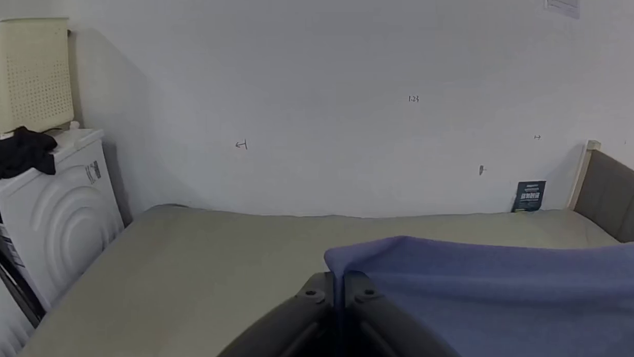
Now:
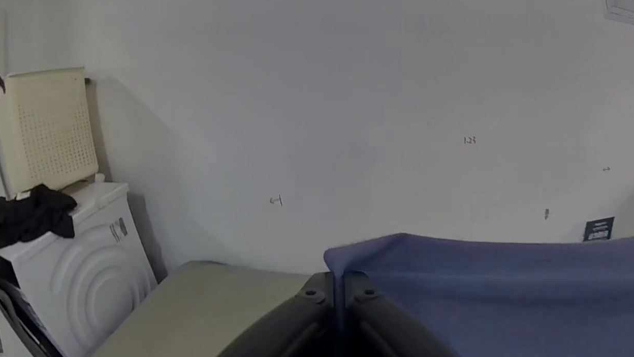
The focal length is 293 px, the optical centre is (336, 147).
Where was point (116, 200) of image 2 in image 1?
[92, 143]
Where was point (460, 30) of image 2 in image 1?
[411, 6]
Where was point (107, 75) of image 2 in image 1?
[89, 27]
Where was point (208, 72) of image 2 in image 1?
[189, 26]
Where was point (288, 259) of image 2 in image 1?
[249, 201]
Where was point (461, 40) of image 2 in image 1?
[411, 14]
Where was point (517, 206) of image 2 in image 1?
[453, 160]
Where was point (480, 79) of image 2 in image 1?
[425, 48]
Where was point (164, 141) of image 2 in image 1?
[140, 89]
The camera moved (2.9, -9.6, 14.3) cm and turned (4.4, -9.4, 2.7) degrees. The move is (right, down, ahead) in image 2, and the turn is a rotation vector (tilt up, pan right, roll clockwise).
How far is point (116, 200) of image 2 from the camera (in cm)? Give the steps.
In image 1: (92, 143)
Lens distortion: too large to triangulate
Depth ≈ 88.1 cm
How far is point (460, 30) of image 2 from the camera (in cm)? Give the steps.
In image 1: (411, 6)
Lens distortion: too large to triangulate
Depth ≈ 77.6 cm
